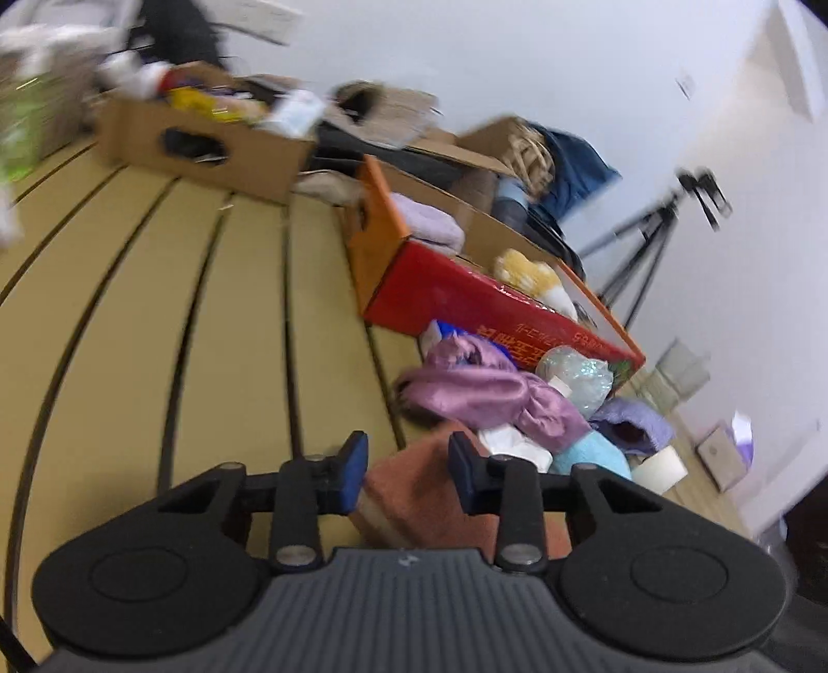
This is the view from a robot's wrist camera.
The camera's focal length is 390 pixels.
Q1. The spot occupied by the red cardboard box at (409, 286) is where the purple cloth at (467, 382) needs to end up; what move in the camera's left/right, up/down and forward/back directions gets it there?
A1. Left: 3.1 centimeters, up: 6.0 centimeters, forward: 5.2 centimeters

Q2. is the purple cloth at (467, 382) too wide for a gripper opening of 6 centimeters? Return a boolean.
A2. False

